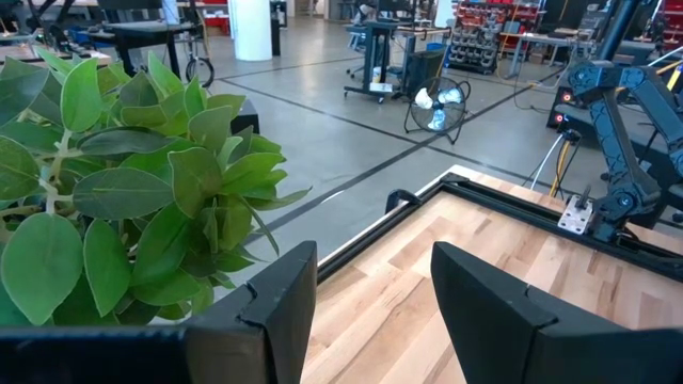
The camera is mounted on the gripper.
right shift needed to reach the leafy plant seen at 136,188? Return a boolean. False
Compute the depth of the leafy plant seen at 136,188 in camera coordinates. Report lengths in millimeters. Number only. 141
